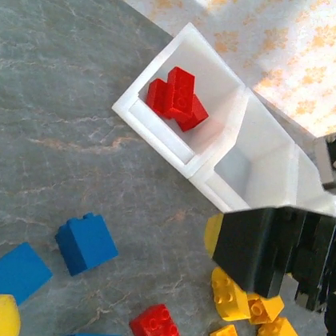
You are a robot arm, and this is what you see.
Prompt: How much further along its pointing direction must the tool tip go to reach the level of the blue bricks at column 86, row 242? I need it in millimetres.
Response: 139mm

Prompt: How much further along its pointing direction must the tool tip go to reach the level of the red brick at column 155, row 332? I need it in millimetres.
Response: 124mm

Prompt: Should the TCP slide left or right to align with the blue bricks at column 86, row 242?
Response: left

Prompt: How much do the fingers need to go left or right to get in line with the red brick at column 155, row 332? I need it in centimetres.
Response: 1.2cm to the left

